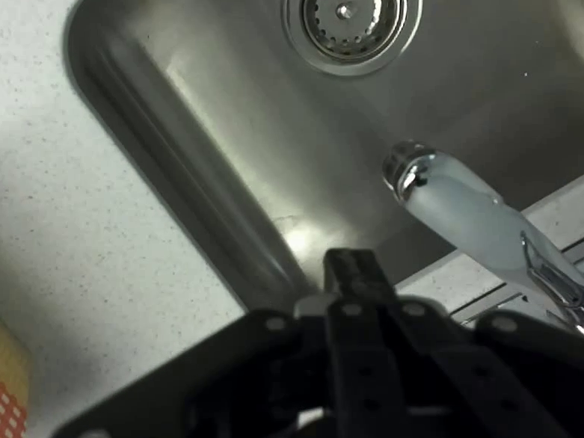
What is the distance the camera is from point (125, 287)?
36.5cm

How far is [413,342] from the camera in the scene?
4.59 inches

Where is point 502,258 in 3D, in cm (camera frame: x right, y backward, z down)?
(14.4, -39.0, 2.7)

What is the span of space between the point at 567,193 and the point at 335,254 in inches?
13.22

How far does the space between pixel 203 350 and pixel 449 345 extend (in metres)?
0.049

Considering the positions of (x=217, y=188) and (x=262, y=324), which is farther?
(x=217, y=188)

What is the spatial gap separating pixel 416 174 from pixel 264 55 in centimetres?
16.6

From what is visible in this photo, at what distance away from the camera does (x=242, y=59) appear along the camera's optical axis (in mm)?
476

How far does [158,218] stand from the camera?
1.154 feet

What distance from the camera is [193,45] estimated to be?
46.1cm

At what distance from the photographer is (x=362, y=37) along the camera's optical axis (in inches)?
19.47

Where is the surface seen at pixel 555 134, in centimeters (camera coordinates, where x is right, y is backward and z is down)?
(23.7, -51.6, -7.7)

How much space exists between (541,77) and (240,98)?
0.866 feet

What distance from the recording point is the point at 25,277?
355mm

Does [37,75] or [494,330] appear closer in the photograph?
[494,330]

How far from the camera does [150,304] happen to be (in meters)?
0.371

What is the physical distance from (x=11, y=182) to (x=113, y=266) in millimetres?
84

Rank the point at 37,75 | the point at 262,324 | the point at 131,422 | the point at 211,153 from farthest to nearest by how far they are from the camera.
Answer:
the point at 211,153, the point at 37,75, the point at 262,324, the point at 131,422

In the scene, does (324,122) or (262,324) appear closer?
(262,324)

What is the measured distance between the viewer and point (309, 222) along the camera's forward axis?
0.522m

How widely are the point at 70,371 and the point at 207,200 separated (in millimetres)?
179

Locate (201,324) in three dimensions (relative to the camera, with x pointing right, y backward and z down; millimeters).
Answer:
(-64, -380, 74)

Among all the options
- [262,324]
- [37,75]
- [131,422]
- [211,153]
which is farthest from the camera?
[211,153]
